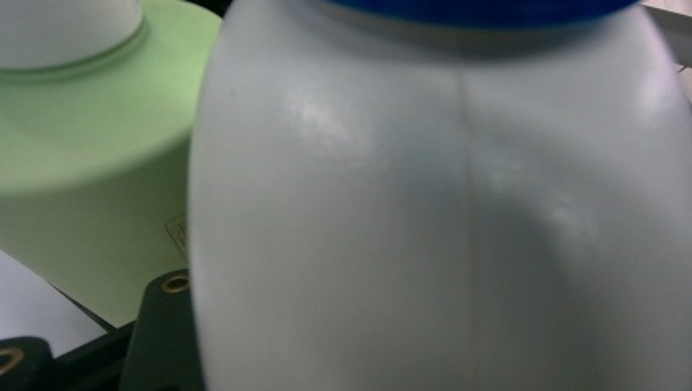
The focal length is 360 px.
Question: Let me know the depth of the surface at (18, 313).
Answer: 8.9 inches.

Question: What's the distance from my viewpoint to the surface at (48, 331)?
Answer: 8.7 inches.

Question: How far would I have to move to get from the surface at (18, 313) to the surface at (48, 331) in a straight line?
Answer: 1.0 inches.

